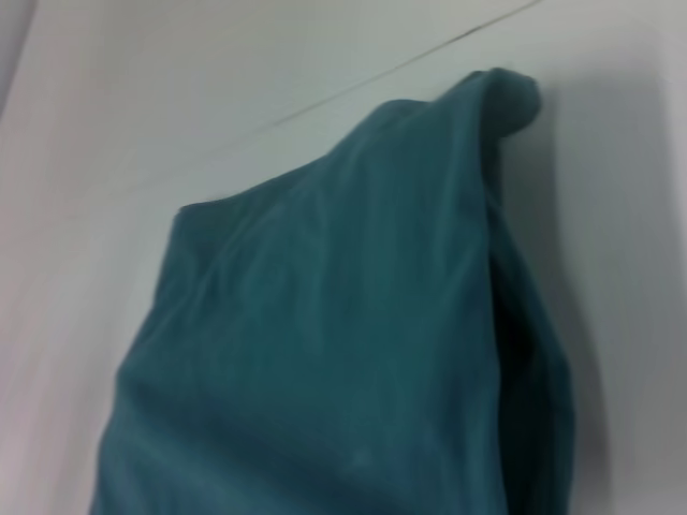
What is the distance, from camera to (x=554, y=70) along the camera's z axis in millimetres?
307

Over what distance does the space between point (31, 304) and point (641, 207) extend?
1.723ft

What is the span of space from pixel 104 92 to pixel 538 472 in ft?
1.878

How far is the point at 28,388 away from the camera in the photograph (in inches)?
21.15

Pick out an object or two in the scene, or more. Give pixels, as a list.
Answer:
- shirt (344, 355)

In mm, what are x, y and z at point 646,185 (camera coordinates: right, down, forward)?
(117, -30, 259)

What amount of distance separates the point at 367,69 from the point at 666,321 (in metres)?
0.236

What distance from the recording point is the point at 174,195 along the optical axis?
1.626 ft

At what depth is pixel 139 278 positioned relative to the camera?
0.487 meters

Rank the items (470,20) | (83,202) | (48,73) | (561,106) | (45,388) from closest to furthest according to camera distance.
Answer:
1. (561,106)
2. (470,20)
3. (45,388)
4. (83,202)
5. (48,73)

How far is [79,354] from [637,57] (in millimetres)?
427

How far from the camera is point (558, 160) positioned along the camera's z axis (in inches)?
11.37

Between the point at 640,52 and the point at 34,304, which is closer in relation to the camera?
the point at 640,52

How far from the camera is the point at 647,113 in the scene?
27.0 centimetres

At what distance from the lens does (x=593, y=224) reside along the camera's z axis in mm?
268

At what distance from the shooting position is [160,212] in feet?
1.640

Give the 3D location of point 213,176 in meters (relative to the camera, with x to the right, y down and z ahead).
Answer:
(-0.099, -0.060, 0.470)

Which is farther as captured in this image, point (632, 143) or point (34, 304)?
point (34, 304)
